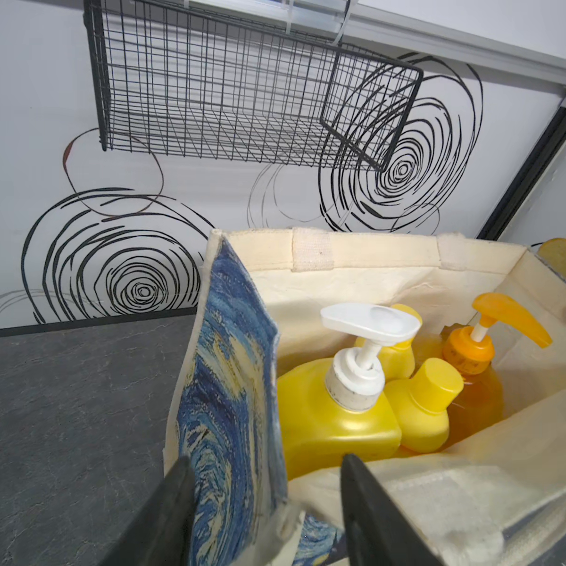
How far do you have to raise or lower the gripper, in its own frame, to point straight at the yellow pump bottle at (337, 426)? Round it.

Down: 0.08 m

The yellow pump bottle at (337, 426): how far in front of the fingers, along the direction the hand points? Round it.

0.08 m

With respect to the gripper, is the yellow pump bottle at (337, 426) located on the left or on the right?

Right

